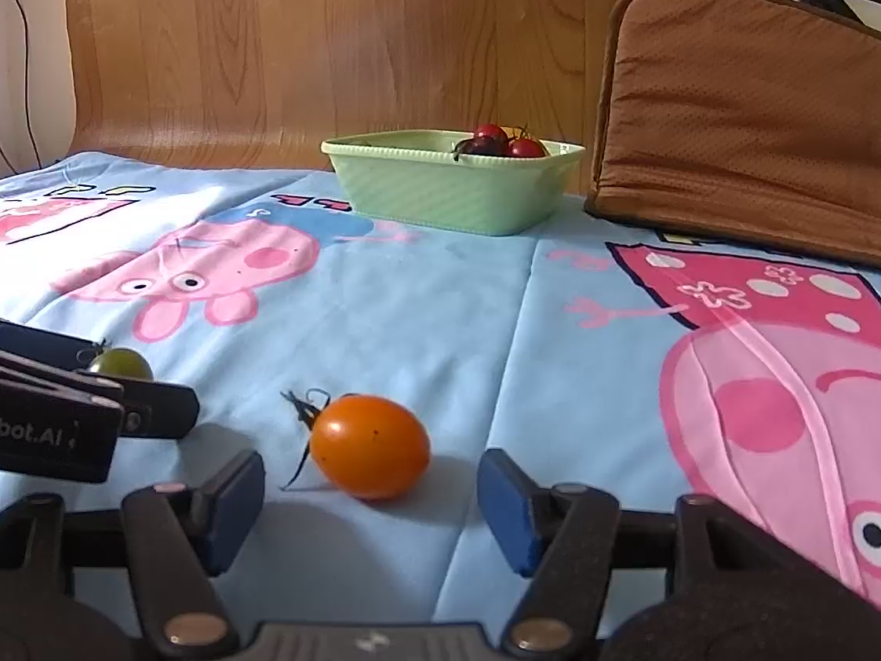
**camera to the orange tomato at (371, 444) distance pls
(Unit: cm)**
15.9cm

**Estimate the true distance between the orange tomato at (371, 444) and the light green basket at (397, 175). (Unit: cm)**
26.7cm

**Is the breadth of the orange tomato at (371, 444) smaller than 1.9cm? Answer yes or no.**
No

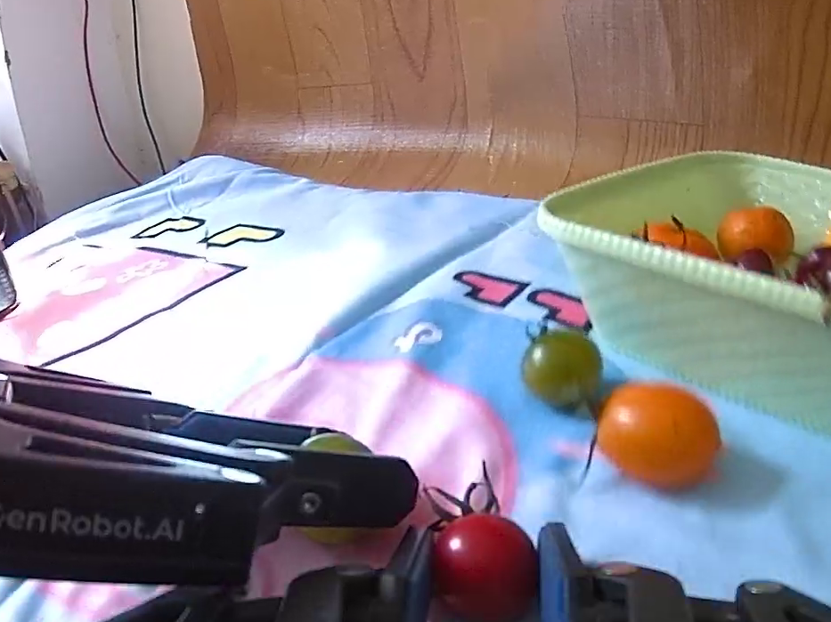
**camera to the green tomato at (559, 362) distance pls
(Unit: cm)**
21.4cm

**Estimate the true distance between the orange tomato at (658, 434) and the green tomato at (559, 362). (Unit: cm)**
4.9cm

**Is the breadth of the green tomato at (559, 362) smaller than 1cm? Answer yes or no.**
No

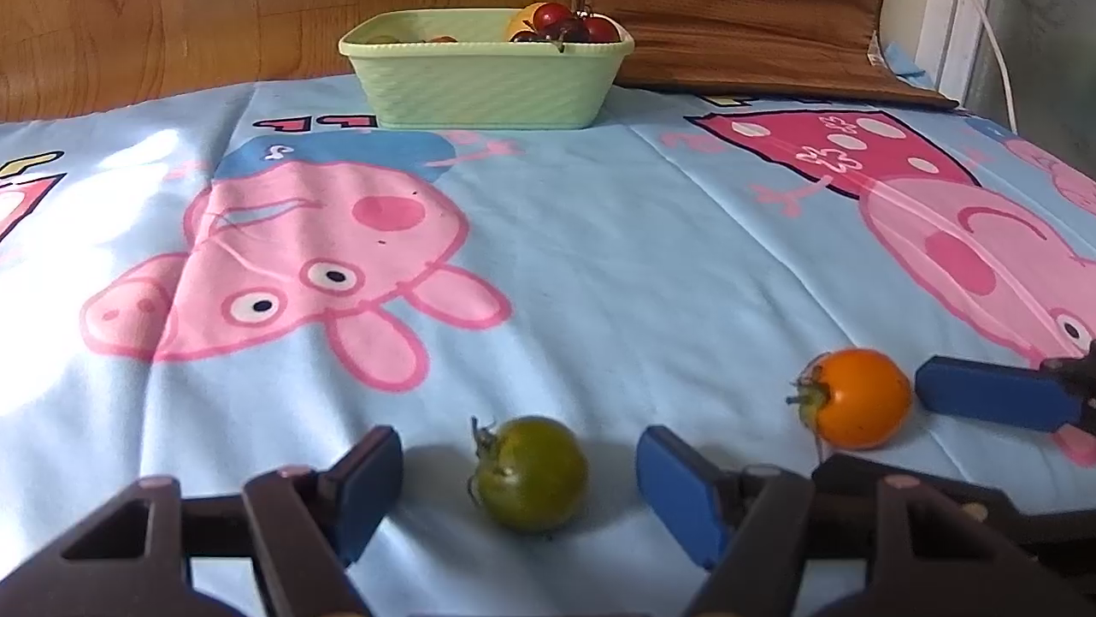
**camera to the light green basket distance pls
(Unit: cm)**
33.8cm

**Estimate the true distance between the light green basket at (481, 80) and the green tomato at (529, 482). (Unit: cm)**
25.7cm

